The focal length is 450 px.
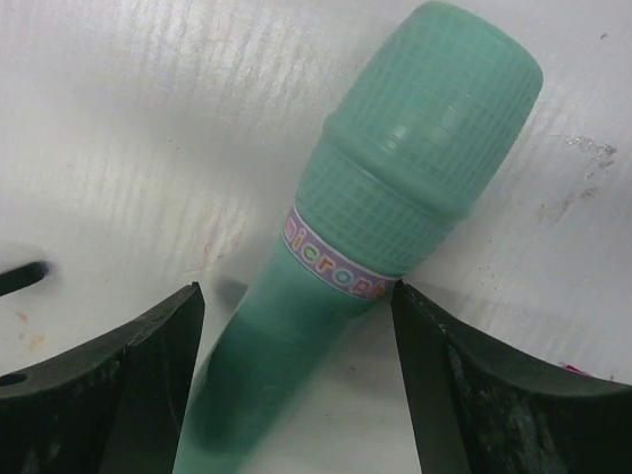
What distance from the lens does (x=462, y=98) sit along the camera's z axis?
0.327 ft

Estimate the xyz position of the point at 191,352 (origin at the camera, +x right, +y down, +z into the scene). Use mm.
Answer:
(-38, 35, 134)

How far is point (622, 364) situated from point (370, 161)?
4.62 inches

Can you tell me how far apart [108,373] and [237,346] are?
5.4 cm

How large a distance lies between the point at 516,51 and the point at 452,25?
0.052 ft

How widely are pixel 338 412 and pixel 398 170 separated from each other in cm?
10.4

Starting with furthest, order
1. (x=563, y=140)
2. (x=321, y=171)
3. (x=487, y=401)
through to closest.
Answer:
(x=563, y=140) → (x=321, y=171) → (x=487, y=401)

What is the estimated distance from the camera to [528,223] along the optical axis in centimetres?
14.2

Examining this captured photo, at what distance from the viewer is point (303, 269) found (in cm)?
11.9

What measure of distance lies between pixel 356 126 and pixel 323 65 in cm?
4.4

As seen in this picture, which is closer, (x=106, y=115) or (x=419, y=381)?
(x=419, y=381)

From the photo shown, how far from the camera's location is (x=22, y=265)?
0.171m

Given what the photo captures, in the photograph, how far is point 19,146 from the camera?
6.28 inches

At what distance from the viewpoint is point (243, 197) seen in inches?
6.02

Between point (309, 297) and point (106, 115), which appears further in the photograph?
point (106, 115)

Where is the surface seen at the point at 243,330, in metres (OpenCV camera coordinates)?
(-0.021, 0.028, 0.132)

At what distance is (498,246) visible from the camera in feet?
0.476

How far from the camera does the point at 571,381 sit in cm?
6.8

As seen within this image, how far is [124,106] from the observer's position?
15.1 centimetres

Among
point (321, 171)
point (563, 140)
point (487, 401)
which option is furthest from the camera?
point (563, 140)

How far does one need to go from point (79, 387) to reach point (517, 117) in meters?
0.108

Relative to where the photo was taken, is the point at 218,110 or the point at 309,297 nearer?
the point at 309,297

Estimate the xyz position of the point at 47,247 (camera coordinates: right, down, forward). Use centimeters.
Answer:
(-10.2, 0.4, 16.8)
